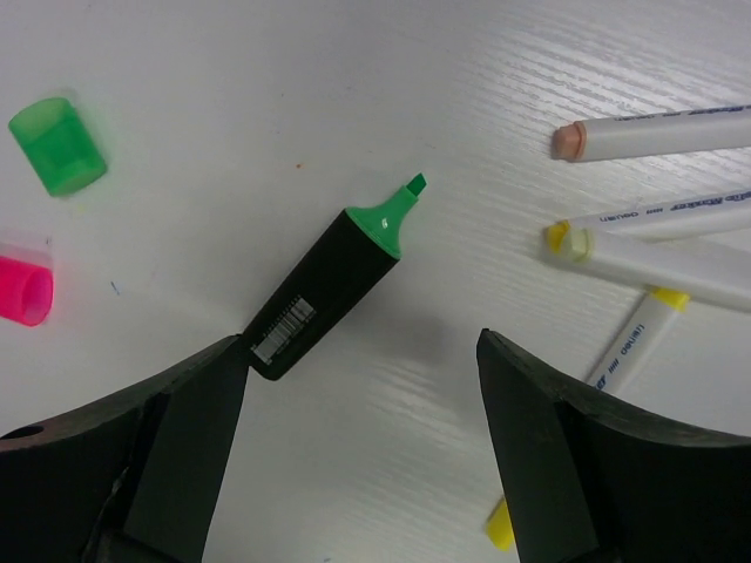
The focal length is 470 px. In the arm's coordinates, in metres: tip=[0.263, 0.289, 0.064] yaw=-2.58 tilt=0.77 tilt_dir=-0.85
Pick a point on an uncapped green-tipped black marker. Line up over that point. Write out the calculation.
Uncapped green-tipped black marker: at (323, 291)
Going straight down, the gripper lands at: (379, 322)
Gap right in the picture ≈ -0.018 m
Gap up in the picture ≈ 0.015 m
Picture right, in the arm's axes = (cos(yaw), sin(yaw)) = (cos(-2.58), sin(-2.58)) = (-0.846, -0.533)
Picture up, in the arm's axes = (-sin(yaw), cos(yaw)) = (0.533, -0.846)
Move = gap right * picture right + gap up * picture up = -0.018 * (-0.846, -0.533) + 0.015 * (0.533, -0.846) = (0.023, -0.003) m
Goal = tip + move = (0.263, 0.289) + (0.023, -0.003) = (0.286, 0.286) m
Distance to move = sqrt(0.023^2 + (-0.003)^2) = 0.023 m
Lined up before the move (within 0.02 m)? 0.023 >= 0.02, so no
